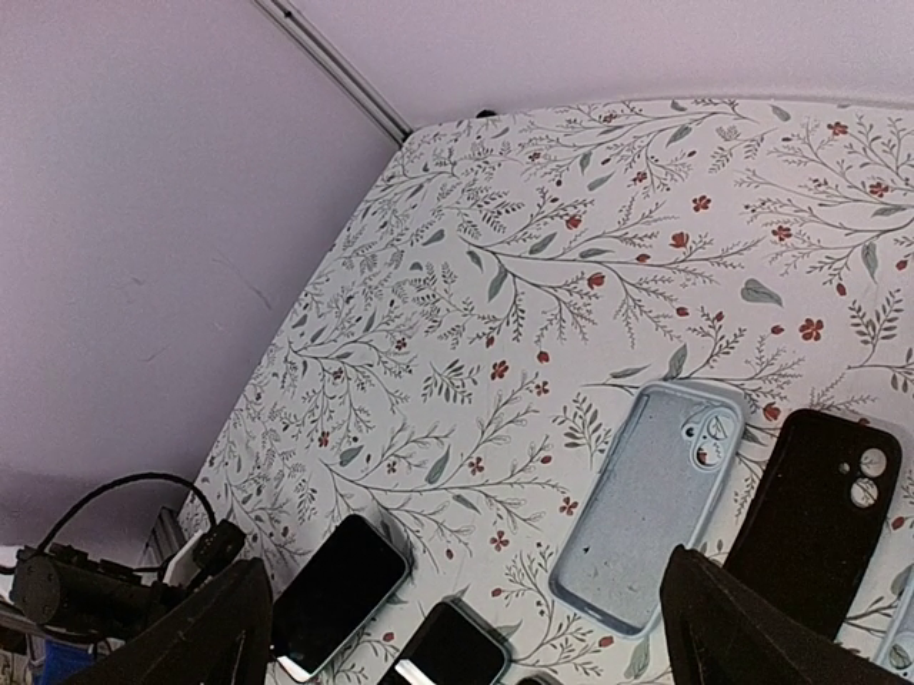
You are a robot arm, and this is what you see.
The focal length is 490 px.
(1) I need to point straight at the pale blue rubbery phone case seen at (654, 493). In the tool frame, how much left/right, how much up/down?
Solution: 0.116 m right, 0.109 m down
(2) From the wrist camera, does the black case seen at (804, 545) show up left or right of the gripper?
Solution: right
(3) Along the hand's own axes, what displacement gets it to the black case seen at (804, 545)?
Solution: 0.181 m right, 0.094 m down, 0.068 m forward
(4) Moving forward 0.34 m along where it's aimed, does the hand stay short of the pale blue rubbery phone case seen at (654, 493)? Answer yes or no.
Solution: no
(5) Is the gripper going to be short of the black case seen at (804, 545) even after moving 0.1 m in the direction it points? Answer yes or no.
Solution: no
